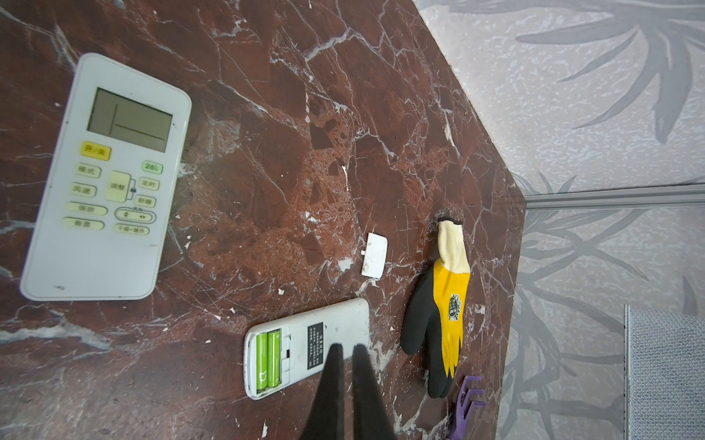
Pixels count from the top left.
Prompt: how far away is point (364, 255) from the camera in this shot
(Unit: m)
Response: 0.297 m

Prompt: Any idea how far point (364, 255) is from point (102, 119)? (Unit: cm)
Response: 24.2 cm

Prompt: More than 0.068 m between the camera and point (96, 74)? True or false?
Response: true

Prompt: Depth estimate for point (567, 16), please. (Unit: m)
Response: 0.356 m

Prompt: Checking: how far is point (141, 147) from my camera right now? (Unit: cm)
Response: 15.4 cm

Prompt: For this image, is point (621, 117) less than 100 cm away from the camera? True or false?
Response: true

